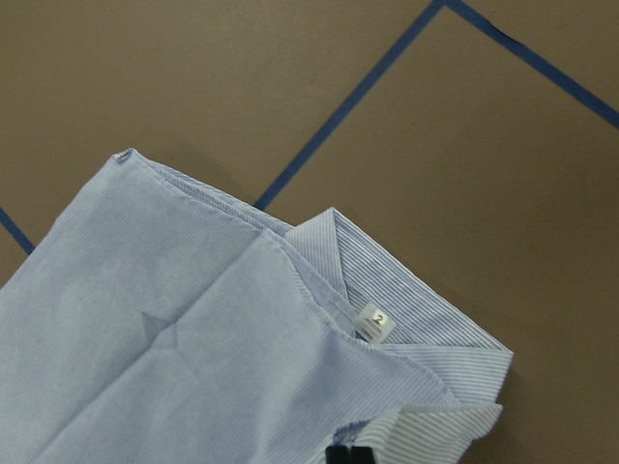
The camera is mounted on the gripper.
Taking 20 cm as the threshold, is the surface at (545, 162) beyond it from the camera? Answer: yes
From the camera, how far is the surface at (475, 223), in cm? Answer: 32.9 cm
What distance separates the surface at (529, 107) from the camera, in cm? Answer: 33.0 cm
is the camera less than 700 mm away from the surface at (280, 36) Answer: yes
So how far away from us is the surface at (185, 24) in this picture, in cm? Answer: 39.7 cm
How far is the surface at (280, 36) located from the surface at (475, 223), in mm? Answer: 221 mm
